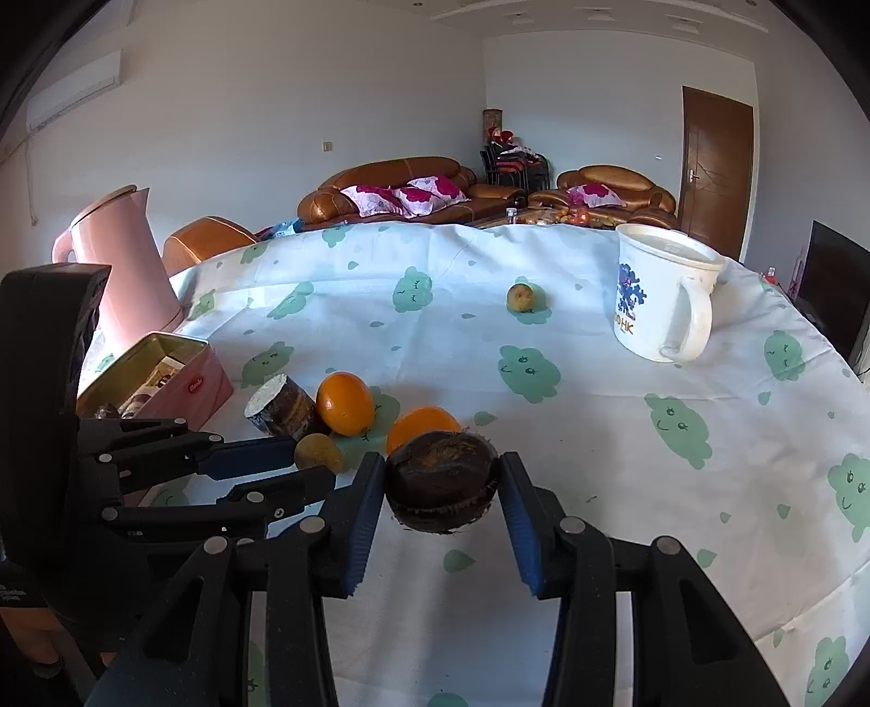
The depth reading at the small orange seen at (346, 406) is 7 inches.
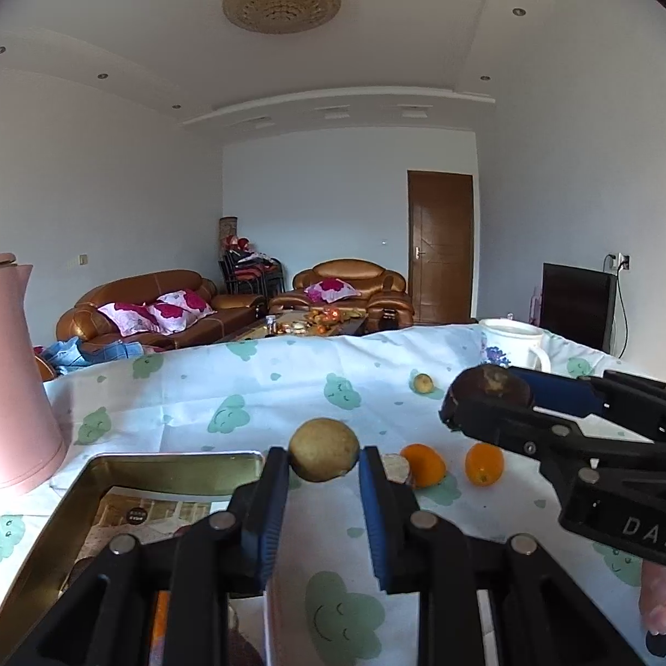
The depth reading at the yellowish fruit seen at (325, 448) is 5 inches.
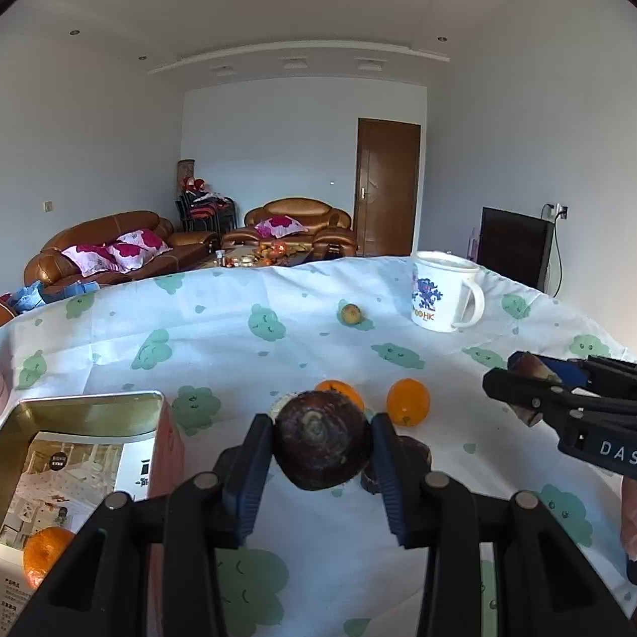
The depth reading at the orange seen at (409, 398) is 9 inches.
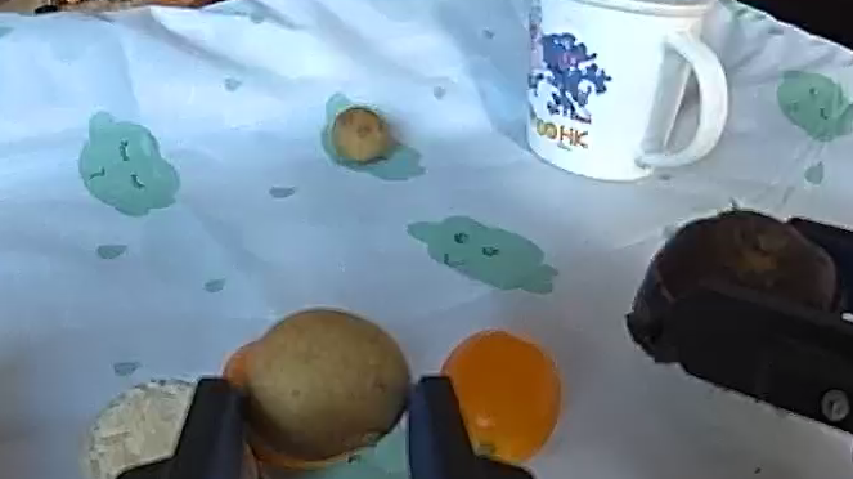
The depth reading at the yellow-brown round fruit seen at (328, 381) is 5 inches.
